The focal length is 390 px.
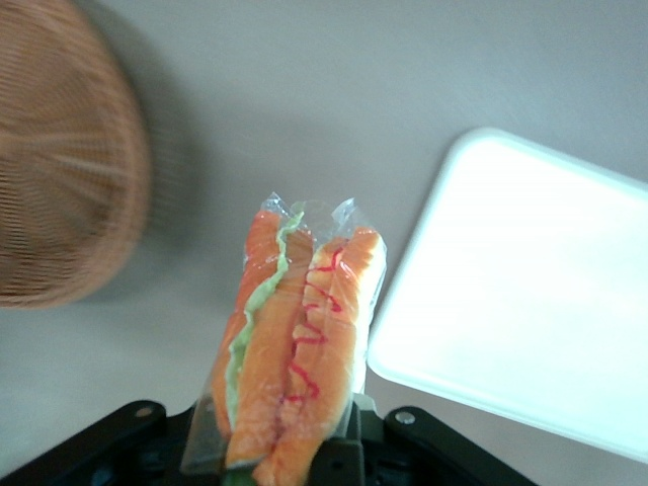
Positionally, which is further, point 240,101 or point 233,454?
point 240,101

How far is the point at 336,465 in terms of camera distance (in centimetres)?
8.5

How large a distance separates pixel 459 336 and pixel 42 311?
0.45m

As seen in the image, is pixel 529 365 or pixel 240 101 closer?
pixel 240 101

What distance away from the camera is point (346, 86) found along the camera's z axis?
13.07 inches

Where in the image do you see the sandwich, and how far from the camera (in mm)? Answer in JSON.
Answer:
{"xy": [299, 344], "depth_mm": 102}

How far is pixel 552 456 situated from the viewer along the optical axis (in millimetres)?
452

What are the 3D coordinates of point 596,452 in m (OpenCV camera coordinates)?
(0.307, 0.232, 0.444)

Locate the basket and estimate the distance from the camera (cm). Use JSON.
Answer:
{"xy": [61, 152], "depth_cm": 35.2}

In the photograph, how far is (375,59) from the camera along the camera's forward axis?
1.062 ft

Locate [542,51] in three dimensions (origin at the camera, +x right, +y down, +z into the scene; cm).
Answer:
(17.3, -15.9, 31.4)

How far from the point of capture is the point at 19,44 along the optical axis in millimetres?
323

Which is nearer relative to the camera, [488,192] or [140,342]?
[488,192]

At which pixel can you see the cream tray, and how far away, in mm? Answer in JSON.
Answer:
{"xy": [527, 294], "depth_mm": 377}

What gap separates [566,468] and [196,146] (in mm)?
539

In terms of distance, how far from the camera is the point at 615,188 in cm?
34.4

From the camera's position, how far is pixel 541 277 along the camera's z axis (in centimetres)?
37.1

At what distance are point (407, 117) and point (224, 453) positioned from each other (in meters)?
0.31

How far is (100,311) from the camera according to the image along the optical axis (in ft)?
1.39
